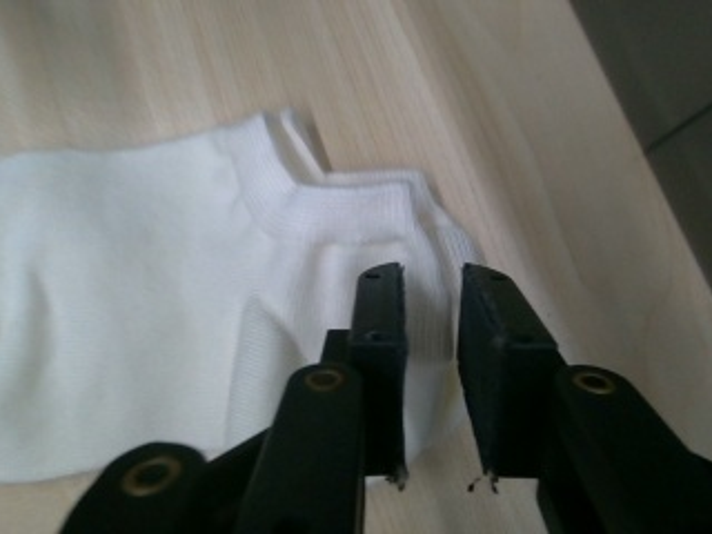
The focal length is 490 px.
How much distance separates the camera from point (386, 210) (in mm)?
132

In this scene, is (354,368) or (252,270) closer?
(354,368)

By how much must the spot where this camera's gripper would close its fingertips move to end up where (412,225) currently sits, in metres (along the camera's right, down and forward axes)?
(0.000, -0.018, 0.019)

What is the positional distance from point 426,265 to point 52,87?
0.122 metres

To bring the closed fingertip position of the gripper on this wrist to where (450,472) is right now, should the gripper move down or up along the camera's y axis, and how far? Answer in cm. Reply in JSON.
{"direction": "down", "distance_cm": 4.8}

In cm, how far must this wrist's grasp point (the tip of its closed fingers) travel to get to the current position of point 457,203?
3.6

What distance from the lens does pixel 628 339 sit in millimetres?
127

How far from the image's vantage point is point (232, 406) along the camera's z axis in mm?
125

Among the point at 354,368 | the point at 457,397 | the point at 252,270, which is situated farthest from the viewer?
the point at 252,270

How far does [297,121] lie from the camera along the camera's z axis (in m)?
0.140

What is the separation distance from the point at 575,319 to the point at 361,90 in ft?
0.289

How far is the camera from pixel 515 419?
2.86 inches

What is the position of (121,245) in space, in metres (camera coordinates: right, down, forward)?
(-0.066, -0.006, 0.139)

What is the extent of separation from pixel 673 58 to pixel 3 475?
7.76 inches

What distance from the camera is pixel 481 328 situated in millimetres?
82

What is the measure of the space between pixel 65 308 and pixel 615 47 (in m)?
0.166

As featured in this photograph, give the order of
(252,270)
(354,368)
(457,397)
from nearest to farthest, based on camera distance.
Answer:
(354,368)
(457,397)
(252,270)

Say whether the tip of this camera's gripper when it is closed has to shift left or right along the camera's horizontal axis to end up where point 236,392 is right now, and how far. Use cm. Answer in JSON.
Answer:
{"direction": "left", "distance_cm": 4.5}

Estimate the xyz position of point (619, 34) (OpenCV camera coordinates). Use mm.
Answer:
(68, -60, 120)

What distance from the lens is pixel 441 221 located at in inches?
5.23

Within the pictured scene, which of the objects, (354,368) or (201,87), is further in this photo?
(201,87)

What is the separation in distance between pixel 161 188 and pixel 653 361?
0.474 ft

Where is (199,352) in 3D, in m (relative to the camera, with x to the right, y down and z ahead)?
(-0.043, 0.023, 0.134)

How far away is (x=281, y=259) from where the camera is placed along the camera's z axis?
13.6 centimetres

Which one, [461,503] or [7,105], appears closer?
[461,503]

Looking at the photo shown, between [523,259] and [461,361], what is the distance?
4.6 centimetres

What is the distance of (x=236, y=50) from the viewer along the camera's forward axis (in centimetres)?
14.4
